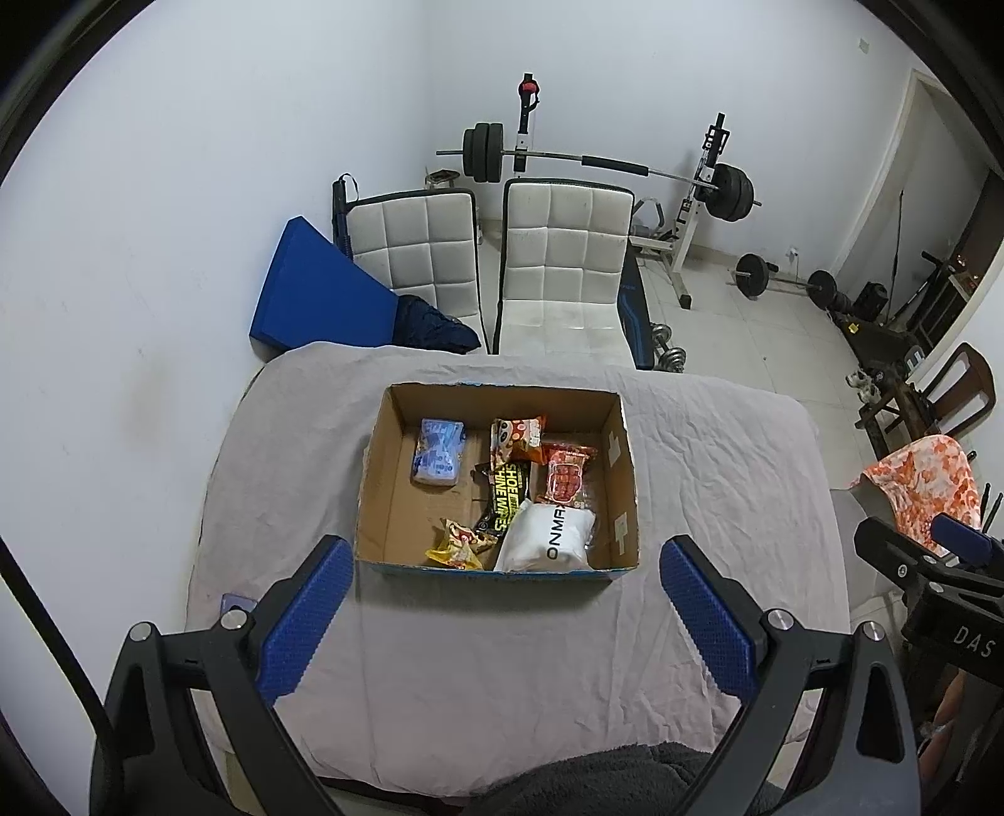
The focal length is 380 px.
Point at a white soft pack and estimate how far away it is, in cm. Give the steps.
Pixel: (550, 540)
Opposite edges: (505, 536), (590, 541)
Apparent size = √((590 − 505)² + (541 − 536)²) = 85 px
True size ≈ 10.4 cm
Distance = focal length × true size ÷ apparent size = 380 × 10.4 ÷ 85 = 46.5 cm
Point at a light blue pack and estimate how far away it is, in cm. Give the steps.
Pixel: (438, 452)
Opposite edges: (432, 485), (445, 420)
Apparent size = √((445 − 432)² + (485 − 420)²) = 66 px
True size ≈ 9.5 cm
Distance = focal length × true size ÷ apparent size = 380 × 9.5 ÷ 66 = 54.7 cm
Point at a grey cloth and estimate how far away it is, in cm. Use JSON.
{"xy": [722, 490], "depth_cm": 55.0}
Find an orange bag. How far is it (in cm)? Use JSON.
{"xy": [518, 435], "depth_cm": 51.7}
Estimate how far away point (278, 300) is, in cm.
63.3
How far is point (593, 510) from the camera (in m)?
0.53
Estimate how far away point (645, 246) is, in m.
1.99
